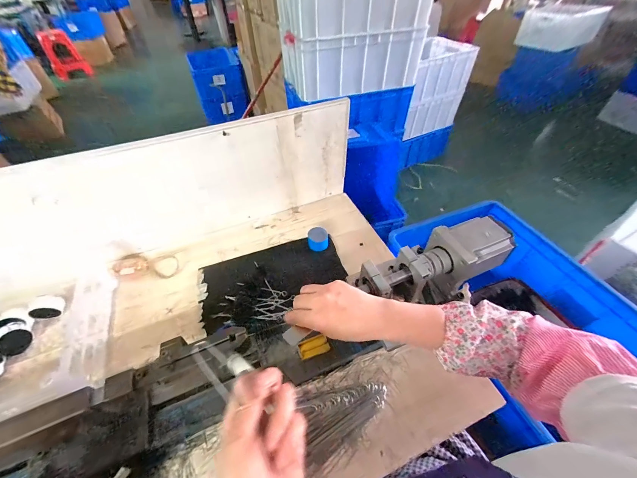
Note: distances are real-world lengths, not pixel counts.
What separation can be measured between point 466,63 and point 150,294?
2234 millimetres

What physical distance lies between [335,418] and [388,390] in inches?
4.12

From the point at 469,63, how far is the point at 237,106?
6.359 ft

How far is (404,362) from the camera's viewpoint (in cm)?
48.7

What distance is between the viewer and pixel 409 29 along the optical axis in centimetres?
117.2

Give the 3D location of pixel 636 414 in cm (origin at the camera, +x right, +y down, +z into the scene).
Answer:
(24.7, 13.7, 21.0)

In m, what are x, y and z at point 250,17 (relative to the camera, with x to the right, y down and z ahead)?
(-0.408, -1.338, 1.633)

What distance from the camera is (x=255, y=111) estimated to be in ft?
6.980

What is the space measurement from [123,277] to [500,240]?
770mm

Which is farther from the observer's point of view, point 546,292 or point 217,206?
point 546,292

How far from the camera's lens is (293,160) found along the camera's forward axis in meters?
0.670

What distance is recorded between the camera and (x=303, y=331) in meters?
0.354

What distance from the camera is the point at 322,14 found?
3.314ft

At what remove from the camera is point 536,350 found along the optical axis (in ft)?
0.992

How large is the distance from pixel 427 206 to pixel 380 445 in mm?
1887

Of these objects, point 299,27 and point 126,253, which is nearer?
point 126,253

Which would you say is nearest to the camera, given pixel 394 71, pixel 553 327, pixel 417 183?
pixel 553 327

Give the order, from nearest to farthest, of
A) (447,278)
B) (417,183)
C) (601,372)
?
1. (601,372)
2. (447,278)
3. (417,183)

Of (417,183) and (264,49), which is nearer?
(264,49)

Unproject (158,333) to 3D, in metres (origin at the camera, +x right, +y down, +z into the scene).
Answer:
(-0.320, 0.189, 0.540)

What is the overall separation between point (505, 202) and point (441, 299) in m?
2.060

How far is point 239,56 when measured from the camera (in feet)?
7.493

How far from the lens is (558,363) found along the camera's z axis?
10.99 inches
